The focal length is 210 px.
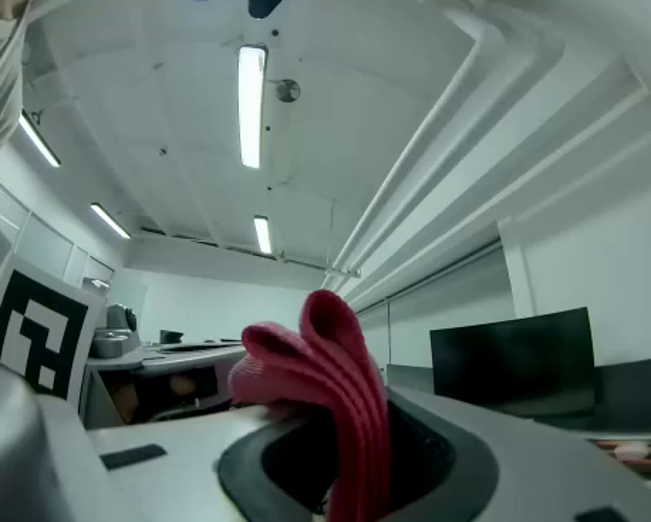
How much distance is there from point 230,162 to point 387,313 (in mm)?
2902

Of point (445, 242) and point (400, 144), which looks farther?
point (400, 144)

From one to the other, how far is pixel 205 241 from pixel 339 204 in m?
3.53

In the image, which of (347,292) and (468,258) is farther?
(347,292)

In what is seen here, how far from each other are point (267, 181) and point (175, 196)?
2030mm

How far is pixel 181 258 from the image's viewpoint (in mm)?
4748

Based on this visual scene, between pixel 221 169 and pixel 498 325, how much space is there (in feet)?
11.60

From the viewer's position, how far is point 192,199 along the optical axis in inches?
143.61

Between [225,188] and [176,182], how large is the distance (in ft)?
2.98

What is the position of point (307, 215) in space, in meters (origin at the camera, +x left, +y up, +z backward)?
(0.299, 0.753, -3.576)

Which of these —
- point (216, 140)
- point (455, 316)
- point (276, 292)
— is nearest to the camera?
point (455, 316)

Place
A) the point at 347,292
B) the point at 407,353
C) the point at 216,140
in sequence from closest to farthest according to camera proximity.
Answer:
the point at 407,353, the point at 216,140, the point at 347,292

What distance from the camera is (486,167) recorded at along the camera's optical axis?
906 millimetres

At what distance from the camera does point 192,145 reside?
8.504ft

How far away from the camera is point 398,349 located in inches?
83.59

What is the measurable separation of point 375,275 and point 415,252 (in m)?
0.71

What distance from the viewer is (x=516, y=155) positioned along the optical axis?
0.74 metres

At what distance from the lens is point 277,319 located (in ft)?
15.09

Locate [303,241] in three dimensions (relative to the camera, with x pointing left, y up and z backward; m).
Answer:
(0.445, 0.402, -4.364)

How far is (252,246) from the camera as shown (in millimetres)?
5002

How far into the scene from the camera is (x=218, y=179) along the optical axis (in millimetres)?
3143

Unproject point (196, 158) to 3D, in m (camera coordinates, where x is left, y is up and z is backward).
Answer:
(1.843, 1.458, -2.798)

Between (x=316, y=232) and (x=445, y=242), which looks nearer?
(x=445, y=242)
